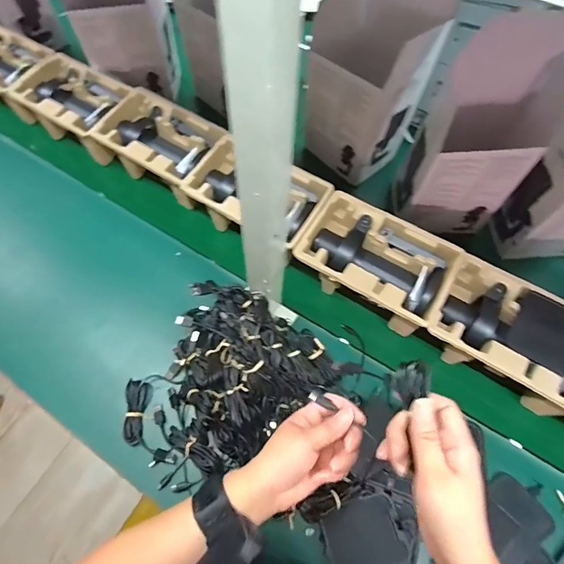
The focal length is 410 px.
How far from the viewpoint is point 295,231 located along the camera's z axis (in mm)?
659

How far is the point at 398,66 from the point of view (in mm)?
584

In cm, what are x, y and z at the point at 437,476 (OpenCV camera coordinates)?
(11.8, 14.7, 33.4)

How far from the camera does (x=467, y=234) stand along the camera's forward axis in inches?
30.56

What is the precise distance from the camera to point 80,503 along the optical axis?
1.15 meters

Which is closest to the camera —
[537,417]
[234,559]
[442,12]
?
[234,559]

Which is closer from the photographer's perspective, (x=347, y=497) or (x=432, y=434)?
(x=432, y=434)

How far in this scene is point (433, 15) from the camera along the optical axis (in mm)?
548

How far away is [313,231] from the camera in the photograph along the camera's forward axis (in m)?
0.66

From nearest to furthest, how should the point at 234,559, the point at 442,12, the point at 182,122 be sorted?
the point at 234,559 → the point at 442,12 → the point at 182,122

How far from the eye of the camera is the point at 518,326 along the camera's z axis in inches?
23.84

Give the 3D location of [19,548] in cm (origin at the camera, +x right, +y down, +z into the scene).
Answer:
(-77.7, 77.9, 120.7)

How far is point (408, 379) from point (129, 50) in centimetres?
78.2

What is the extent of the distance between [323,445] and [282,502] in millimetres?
64

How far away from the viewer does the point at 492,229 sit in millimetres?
750

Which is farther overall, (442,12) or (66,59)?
(66,59)

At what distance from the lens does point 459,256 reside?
630 mm

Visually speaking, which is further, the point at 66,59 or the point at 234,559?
the point at 66,59

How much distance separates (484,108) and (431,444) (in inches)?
22.05

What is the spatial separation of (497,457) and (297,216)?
45.4cm

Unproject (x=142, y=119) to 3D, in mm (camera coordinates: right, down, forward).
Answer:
(-268, -314, 745)

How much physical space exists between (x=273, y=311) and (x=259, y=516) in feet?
1.12

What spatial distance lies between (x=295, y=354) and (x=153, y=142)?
0.49m
